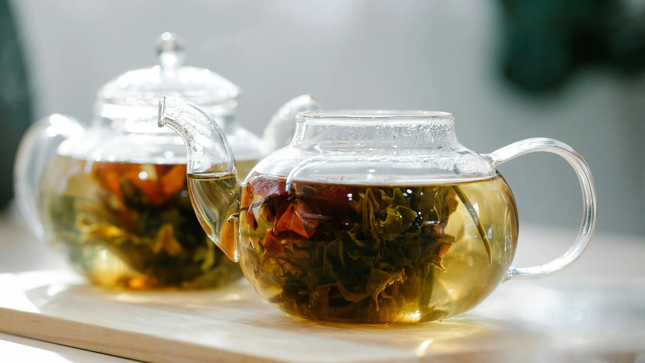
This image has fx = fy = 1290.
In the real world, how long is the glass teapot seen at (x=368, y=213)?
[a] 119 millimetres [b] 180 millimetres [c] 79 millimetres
b
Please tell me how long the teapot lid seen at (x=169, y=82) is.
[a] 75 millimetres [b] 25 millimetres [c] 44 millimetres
a
